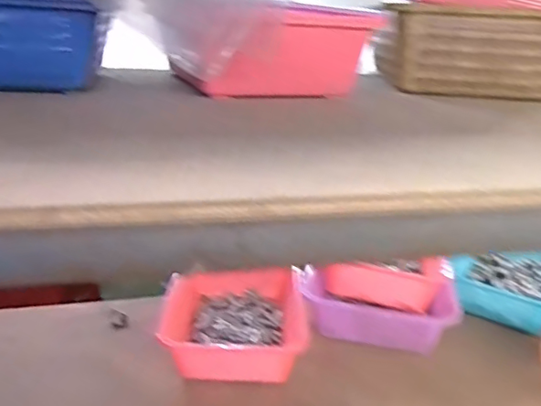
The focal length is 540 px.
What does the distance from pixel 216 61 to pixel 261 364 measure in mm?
386

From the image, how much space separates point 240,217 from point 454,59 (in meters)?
0.469

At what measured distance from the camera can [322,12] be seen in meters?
0.498

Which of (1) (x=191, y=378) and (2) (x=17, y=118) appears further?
(1) (x=191, y=378)

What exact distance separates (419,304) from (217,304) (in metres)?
0.307

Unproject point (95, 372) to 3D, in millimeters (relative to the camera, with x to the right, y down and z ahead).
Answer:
(-256, 248, 793)

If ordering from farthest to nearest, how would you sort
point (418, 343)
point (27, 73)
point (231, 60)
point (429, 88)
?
point (418, 343) > point (429, 88) > point (27, 73) > point (231, 60)

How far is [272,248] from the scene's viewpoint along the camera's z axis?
0.264m

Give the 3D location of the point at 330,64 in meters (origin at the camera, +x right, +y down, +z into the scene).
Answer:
(0.059, -0.137, 0.537)

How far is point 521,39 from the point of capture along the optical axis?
620 mm

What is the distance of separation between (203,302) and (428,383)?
13.86 inches

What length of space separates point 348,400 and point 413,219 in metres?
0.464

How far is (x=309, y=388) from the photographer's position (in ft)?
2.238

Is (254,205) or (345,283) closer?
(254,205)

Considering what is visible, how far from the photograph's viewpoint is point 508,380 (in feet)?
2.412

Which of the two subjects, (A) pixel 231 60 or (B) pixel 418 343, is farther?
(B) pixel 418 343

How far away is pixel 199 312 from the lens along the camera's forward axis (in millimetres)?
816

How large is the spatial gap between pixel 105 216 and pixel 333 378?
1.774ft

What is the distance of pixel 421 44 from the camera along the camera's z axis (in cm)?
61.6

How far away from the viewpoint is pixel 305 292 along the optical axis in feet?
2.549

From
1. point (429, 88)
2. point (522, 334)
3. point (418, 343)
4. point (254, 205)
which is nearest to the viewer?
point (254, 205)

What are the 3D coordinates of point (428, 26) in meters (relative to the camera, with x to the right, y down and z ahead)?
(0.177, -0.197, 0.608)

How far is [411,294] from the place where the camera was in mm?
778
